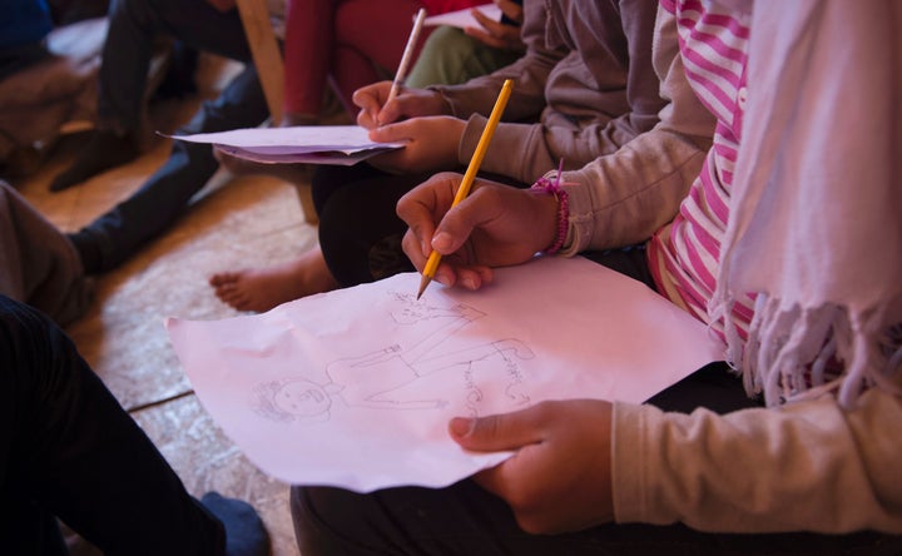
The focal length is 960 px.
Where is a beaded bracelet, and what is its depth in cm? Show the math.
Location: (561, 207)
Endpoints: (559, 249), (561, 159)
Size in pixels = √((561 - 559)² + (249 - 159)²) = 90 px
Actual size ≈ 5.5 cm
Distance = focal length × actual size / size in pixels = 960 × 5.5 / 90 = 58.7 cm
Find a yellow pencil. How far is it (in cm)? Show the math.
Location: (470, 174)
Endpoints: (417, 297), (510, 82)
Size in pixels = √((510 - 417)² + (297 - 82)²) = 234 px
Actual size ≈ 13.5 cm
Distance = focal length × actual size / size in pixels = 960 × 13.5 / 234 = 55.4 cm
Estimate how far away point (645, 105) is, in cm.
62.6
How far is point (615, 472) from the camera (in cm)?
43.4
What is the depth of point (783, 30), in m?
0.41
